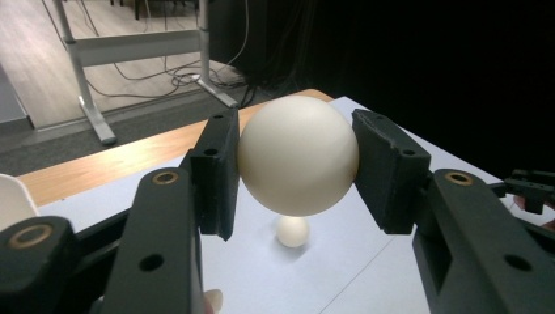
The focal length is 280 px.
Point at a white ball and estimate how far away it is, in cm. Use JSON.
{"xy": [297, 153], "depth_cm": 9.8}
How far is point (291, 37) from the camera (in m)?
1.683
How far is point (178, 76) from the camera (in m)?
2.205
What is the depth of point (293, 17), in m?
1.603
